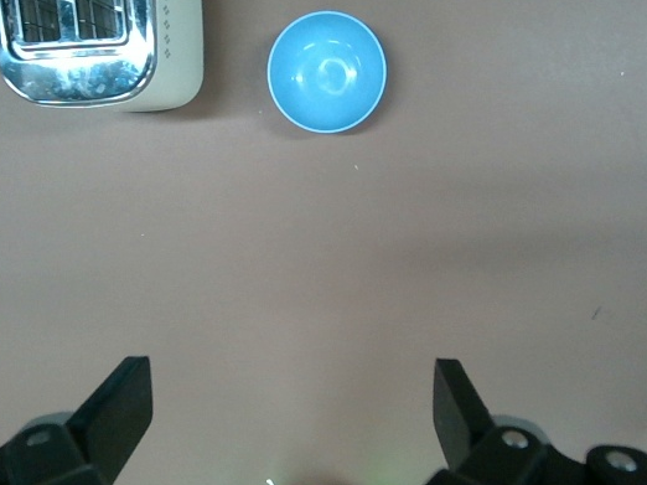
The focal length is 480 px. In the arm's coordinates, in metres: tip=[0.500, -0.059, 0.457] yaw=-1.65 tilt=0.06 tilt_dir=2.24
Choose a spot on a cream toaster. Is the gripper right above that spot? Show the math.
Cream toaster: pixel (89, 3)
Spot straight below the gripper: (331, 207)
Error right in the picture: about -0.212 m
Error up in the picture: about 0.214 m
Picture right, in the arm's axes = (cos(yaw), sin(yaw)) = (cos(-1.65), sin(-1.65)) = (-0.079, -0.997)
Picture up, in the arm's axes = (-sin(yaw), cos(yaw)) = (0.997, -0.079)
Move = error right * picture right + error up * picture up = -0.212 * (-0.079, -0.997) + 0.214 * (0.997, -0.079) = (0.230, 0.194) m
Target = tip + move = (0.500, -0.059) + (0.230, 0.194) = (0.730, 0.135) m
Length of the move = sqrt(0.230^2 + 0.194^2) = 0.301 m
Lined up (within 0.02 m)? 0.301 >= 0.02, so no
